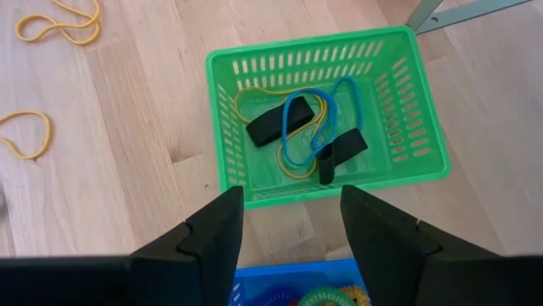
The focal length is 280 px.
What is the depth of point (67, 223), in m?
0.230
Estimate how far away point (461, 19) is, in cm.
26.8
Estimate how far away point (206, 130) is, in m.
0.246
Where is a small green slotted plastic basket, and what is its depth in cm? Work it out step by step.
Position in the image: (414, 110)
Endpoints: (213, 132), (434, 102)
Span in the image = sqrt((434 - 213)^2 + (132 - 102)^2) = 223 px
Physical span ≈ 15.4 cm
Depth = focal length * physical span / span in the image = 280 * 15.4 / 223 = 19.3 cm
